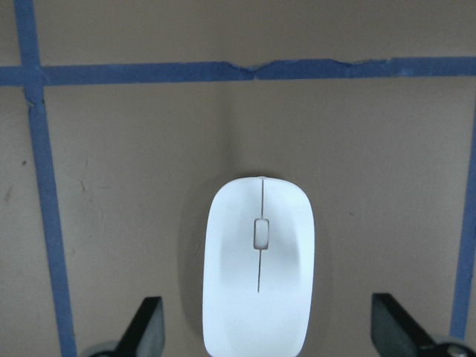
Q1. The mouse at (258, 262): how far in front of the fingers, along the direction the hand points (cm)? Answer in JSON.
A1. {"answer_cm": 2.3}

